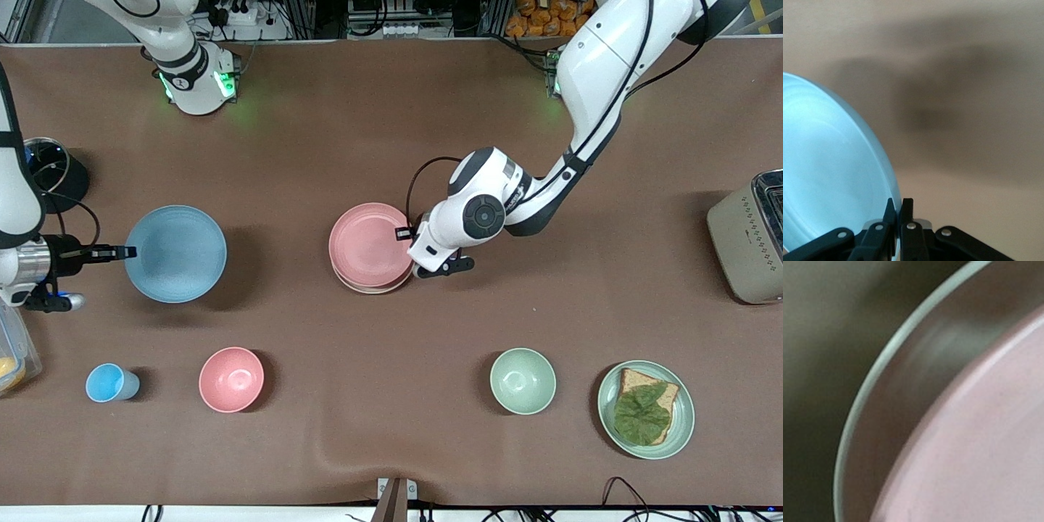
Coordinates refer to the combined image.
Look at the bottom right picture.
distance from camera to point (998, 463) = 17.4 centimetres
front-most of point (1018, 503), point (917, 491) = point (917, 491)
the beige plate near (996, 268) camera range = 16.7 centimetres
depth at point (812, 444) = 18.2 centimetres
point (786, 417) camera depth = 17.5 centimetres
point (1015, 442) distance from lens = 17.3 centimetres
